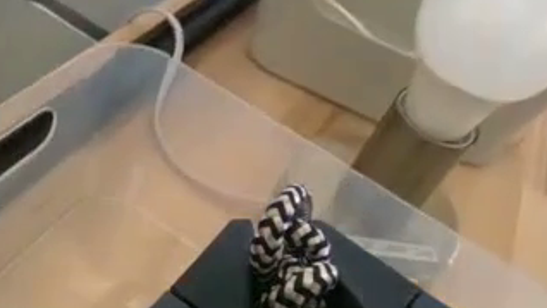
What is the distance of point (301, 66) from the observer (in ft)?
1.170

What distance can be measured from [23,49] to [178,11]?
1301 millimetres

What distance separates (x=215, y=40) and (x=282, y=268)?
0.998ft

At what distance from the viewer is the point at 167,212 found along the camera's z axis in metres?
0.264

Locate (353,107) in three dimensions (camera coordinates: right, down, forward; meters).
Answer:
(0.051, -0.030, 0.368)

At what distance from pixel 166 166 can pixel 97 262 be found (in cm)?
6.7

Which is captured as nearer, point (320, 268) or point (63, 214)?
point (320, 268)

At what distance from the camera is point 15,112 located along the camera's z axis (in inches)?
7.19

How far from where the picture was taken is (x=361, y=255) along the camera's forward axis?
0.089 metres

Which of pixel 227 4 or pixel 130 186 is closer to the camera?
pixel 130 186

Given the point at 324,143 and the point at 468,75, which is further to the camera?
the point at 324,143

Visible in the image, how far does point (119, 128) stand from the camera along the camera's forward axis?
289mm

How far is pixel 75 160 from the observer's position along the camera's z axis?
0.868ft

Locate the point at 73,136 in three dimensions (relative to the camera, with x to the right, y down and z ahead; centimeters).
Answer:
(-9.5, -0.8, 25.7)

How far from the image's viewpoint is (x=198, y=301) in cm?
7.1

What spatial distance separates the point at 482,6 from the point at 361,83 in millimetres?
154

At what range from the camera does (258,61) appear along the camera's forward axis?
0.370 metres
